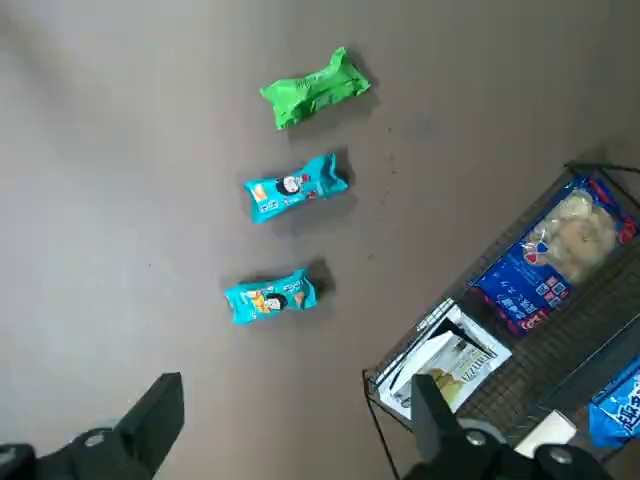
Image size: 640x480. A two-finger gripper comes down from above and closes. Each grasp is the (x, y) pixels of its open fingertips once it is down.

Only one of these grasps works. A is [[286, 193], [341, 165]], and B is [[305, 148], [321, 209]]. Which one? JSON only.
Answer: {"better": "B", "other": "finger_hits_object"}

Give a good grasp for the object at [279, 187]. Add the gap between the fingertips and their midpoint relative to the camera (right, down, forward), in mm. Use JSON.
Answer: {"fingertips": [[287, 168], [303, 209]], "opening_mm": 58, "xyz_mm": [-34, -70, 515]}

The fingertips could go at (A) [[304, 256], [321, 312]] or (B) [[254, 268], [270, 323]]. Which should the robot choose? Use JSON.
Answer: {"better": "B", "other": "off_balance"}

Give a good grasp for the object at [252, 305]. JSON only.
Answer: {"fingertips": [[267, 271], [280, 315]]}

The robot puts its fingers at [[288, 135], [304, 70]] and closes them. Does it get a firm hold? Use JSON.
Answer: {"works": true}

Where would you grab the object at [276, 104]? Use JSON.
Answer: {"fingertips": [[285, 74], [308, 122]]}

